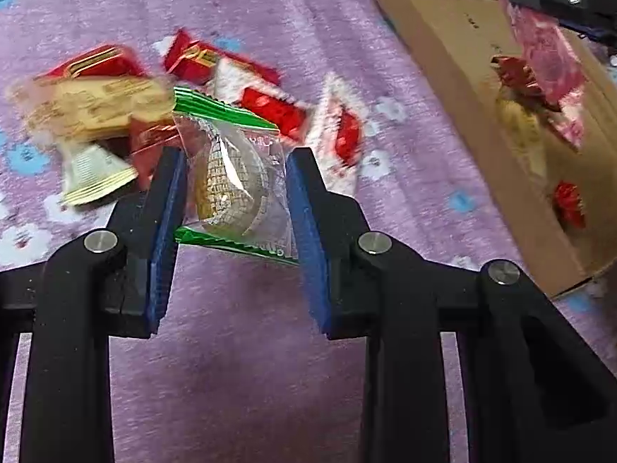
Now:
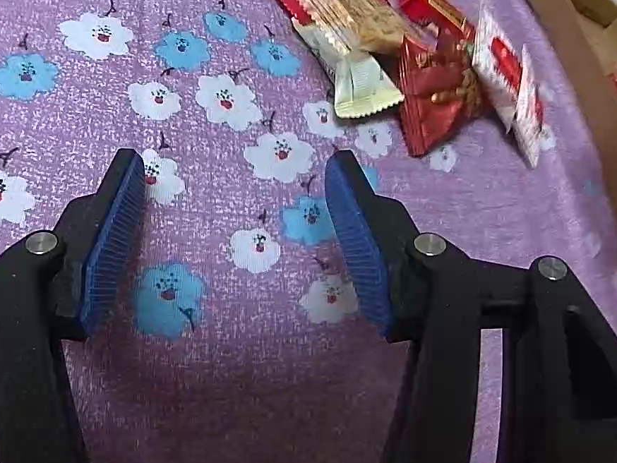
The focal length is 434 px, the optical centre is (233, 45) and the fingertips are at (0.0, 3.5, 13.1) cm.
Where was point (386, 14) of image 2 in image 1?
[132, 92]
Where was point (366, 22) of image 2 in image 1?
[76, 116]
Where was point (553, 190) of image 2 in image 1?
[388, 224]
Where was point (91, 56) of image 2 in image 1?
out of view
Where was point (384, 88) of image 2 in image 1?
[115, 170]
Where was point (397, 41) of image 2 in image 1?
[121, 123]
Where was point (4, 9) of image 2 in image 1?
out of view
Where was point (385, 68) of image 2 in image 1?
[116, 150]
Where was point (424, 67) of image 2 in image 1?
[151, 143]
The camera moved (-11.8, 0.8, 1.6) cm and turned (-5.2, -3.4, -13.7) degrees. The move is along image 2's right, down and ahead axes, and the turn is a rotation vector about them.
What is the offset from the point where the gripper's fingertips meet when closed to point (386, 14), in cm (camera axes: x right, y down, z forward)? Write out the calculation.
Match in image 1: (132, 92)
Lens distortion: small
With the camera's turn undone = (132, 92) rotated by (5.2, 3.4, 13.7) degrees = (155, 31)
Shift in x = 155 - 386 = -231 px
Pixels from centre = 155 - 233 = -78 px
Depth = (focal length * move right - pixels from centre * move ahead) / shift = (434 * (-11.8) - (-78) * 1.6) / (-231) = (-5121.2 - (-124.8)) / (-231) = -4996.4 / (-231) = 21.6 cm
Right of the camera ≈ 7.9 cm
Down from the camera ≈ -1.6 cm
Offset = (right, down, depth) - fingertips = (7.9, -1.6, 21.6) - (0.0, 3.5, 13.1) = (7.9, -5.1, 8.5) cm
If I closed now, would that point be between the fingertips? no
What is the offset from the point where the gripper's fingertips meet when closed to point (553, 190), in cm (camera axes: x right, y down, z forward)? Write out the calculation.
Match in image 1: (388, 224)
Lens distortion: too large to triangulate
Depth by eye ≈ 19.2 cm
Right of the camera ≈ 18.6 cm
Down from the camera ≈ 8.5 cm
Offset = (right, down, depth) - fingertips = (18.6, 8.5, 19.2) - (0.0, 3.5, 13.1) = (18.6, 5.0, 6.1) cm
If I closed now, would that point be between the fingertips? no
